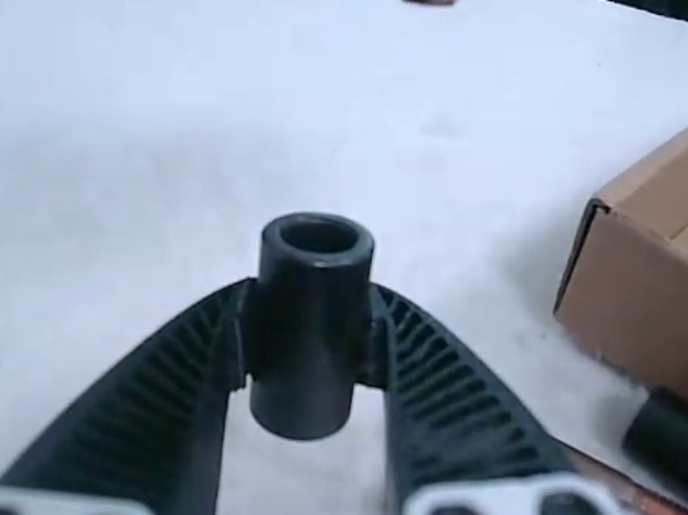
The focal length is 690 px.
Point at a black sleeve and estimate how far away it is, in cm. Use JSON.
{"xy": [311, 323], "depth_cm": 11.8}
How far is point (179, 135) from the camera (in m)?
0.303
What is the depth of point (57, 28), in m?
0.398
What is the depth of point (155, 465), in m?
0.084
